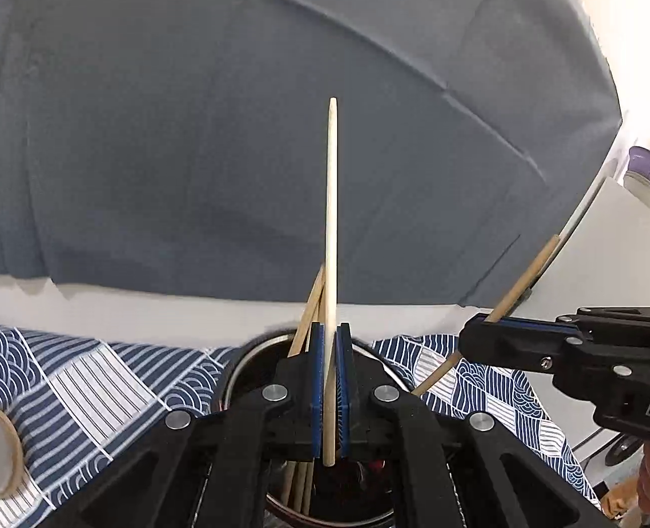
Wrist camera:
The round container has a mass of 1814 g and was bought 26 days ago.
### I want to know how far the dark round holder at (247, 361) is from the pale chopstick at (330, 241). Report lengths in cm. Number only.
6.6

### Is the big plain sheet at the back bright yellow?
No, the big plain sheet is dark grey.

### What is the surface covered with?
A blue and white patterned cloth

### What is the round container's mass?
1814 g

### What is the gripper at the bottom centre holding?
A pale wooden chopstick

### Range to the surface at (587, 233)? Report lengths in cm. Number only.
59.9

